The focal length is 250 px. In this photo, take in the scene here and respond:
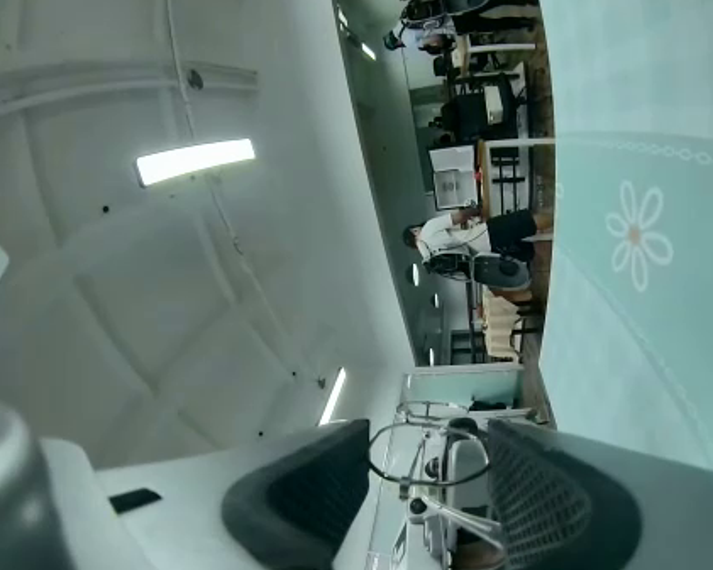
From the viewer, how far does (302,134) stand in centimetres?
336.3

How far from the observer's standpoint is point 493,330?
2667mm

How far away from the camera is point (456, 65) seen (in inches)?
96.11

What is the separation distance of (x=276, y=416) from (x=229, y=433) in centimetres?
84.4

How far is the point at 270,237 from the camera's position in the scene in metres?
3.74

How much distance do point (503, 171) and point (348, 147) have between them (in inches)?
82.87

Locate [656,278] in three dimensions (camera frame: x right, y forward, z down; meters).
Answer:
(0.355, 0.175, -0.016)

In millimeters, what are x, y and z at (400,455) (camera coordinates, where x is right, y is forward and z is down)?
(549, 3356, 2584)

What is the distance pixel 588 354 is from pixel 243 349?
3.58m

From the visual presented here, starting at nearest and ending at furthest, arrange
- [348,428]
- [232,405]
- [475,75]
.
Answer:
[348,428], [475,75], [232,405]

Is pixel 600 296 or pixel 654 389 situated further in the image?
pixel 600 296

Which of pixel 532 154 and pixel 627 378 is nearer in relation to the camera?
pixel 627 378

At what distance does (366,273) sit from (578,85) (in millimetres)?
3869

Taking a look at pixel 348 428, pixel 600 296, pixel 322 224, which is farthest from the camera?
pixel 322 224

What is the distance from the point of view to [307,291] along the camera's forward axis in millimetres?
4376

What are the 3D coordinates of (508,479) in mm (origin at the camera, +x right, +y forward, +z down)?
(51, 66, 72)

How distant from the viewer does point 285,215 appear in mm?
3942

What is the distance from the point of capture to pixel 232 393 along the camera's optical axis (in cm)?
300.6

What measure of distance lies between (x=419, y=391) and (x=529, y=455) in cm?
495.9

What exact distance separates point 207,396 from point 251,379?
68.1 centimetres

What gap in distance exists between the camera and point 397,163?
16.341 ft

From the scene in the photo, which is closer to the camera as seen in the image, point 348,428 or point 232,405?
point 348,428

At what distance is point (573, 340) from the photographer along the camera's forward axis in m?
0.44
